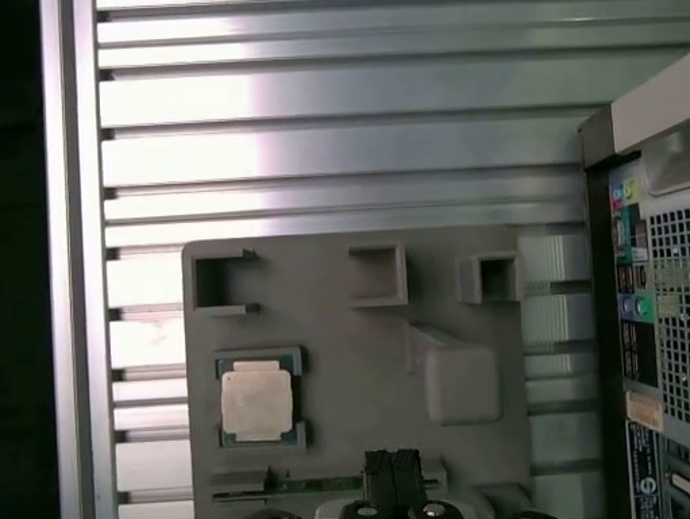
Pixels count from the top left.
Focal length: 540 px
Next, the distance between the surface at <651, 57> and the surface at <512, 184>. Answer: about 13.0 centimetres
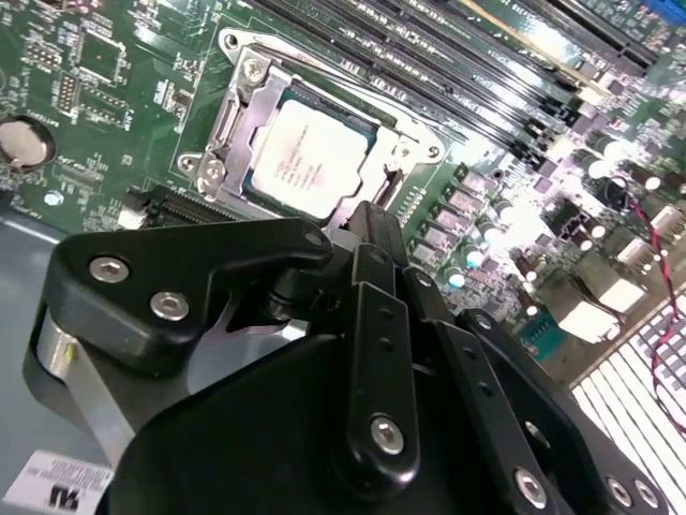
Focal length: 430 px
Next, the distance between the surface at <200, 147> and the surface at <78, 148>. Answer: about 5.6 centimetres
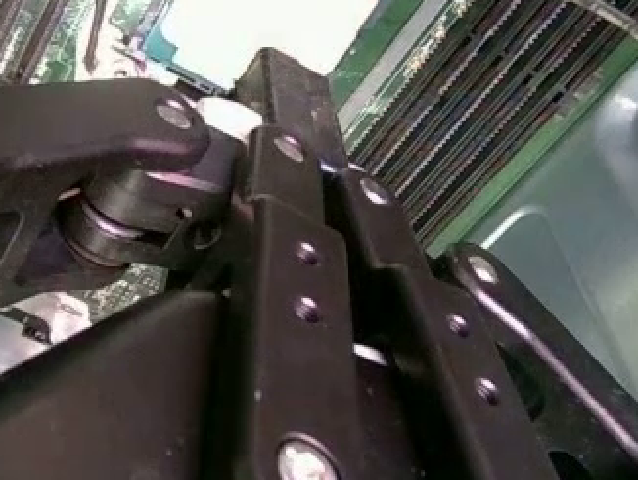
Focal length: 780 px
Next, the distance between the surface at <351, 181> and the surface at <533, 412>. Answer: about 4.4 centimetres
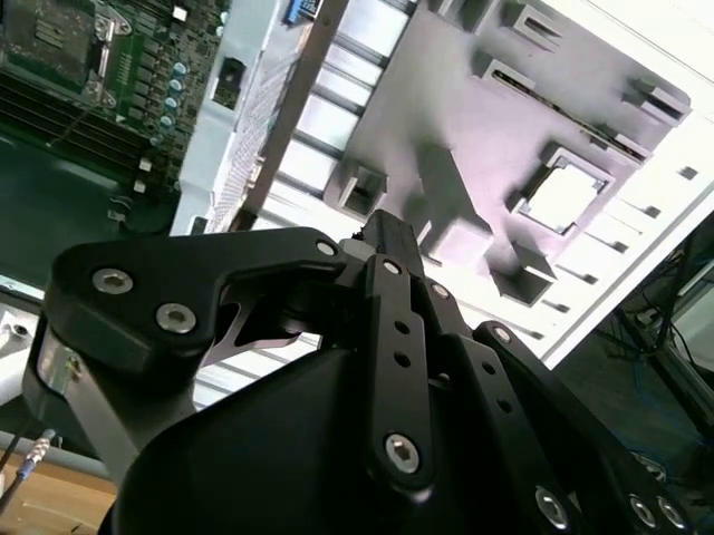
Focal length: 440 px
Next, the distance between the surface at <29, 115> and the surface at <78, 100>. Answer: about 4.4 centimetres
